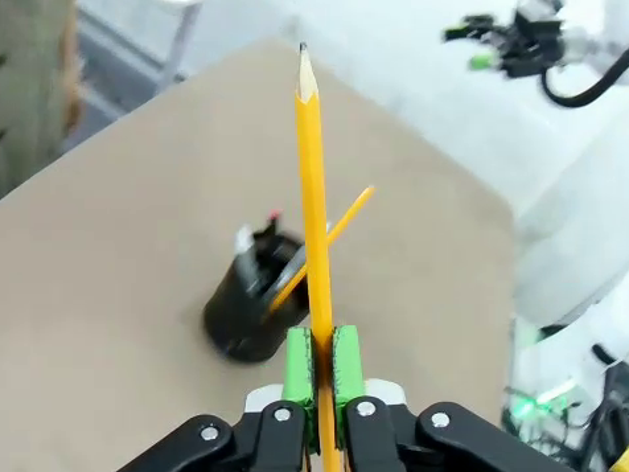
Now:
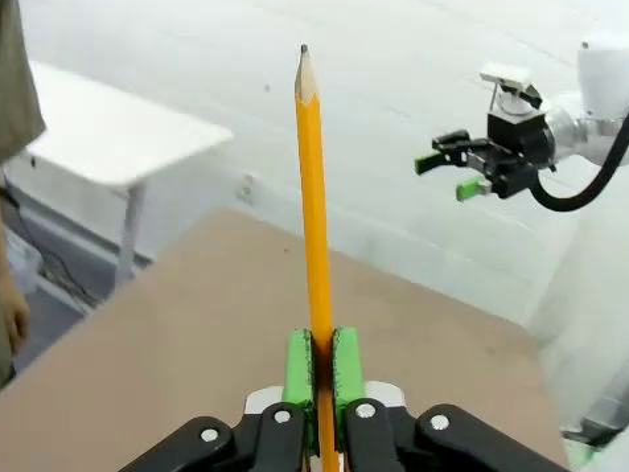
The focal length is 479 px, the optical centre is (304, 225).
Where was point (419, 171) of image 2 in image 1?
[445, 39]
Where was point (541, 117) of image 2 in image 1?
[556, 23]
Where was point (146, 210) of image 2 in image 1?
[192, 31]
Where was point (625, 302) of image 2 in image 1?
[619, 228]
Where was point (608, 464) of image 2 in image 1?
[549, 353]
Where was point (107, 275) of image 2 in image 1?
[144, 87]
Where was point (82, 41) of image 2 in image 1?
out of view
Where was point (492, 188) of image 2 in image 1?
[500, 68]
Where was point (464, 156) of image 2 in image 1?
[484, 36]
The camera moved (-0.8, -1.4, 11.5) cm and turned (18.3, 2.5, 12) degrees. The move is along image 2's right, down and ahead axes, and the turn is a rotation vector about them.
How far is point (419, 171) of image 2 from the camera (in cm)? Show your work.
Match in image 1: (445, 39)
Lens distortion: too large to triangulate
Depth ~ 59.7 cm
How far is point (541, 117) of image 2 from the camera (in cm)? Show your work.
Match in image 1: (556, 23)
Lens distortion: too large to triangulate
Depth ~ 54.1 cm
